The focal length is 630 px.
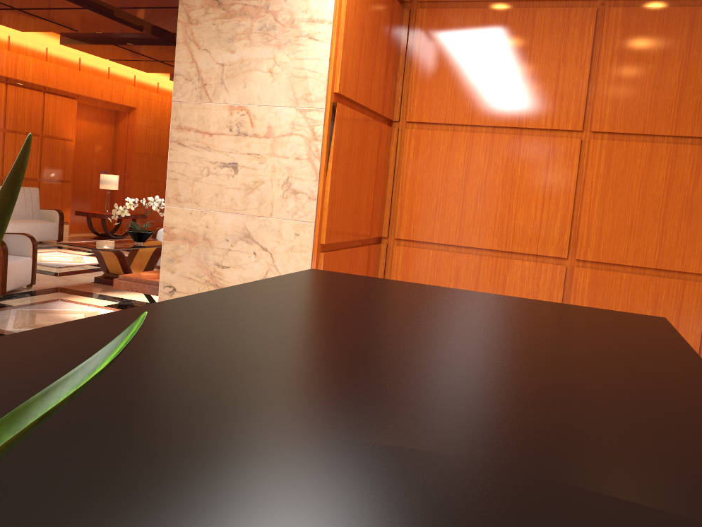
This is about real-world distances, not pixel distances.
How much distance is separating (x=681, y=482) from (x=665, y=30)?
3.81 m

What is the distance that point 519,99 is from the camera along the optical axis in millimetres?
3967

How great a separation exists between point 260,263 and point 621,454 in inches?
114

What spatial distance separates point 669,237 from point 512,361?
3.26 metres

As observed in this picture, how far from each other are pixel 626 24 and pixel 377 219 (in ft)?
6.35

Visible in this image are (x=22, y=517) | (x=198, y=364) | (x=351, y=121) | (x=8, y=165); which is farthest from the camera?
(x=8, y=165)

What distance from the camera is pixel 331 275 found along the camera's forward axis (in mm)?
1711

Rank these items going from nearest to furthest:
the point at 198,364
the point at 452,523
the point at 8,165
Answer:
the point at 452,523 < the point at 198,364 < the point at 8,165

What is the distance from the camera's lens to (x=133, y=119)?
526 inches

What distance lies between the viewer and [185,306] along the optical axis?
113 cm

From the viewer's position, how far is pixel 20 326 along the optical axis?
530cm

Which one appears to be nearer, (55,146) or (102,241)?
(102,241)

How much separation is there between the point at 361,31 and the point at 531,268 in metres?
1.82

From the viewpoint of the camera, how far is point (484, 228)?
4.10 meters

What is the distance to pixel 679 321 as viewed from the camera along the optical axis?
377 centimetres

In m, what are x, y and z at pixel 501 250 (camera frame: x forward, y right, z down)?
(4.08, 0.98, -0.09)

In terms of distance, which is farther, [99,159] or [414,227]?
[99,159]

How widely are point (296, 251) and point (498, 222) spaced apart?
4.80 feet

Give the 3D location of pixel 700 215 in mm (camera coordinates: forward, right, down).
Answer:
(3682, 2063, -286)

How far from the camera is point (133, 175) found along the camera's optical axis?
13.5 meters

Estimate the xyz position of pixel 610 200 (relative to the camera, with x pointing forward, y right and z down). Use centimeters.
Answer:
(384, 160, -39)

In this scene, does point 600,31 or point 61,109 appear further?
point 61,109

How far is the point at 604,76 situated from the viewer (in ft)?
12.4
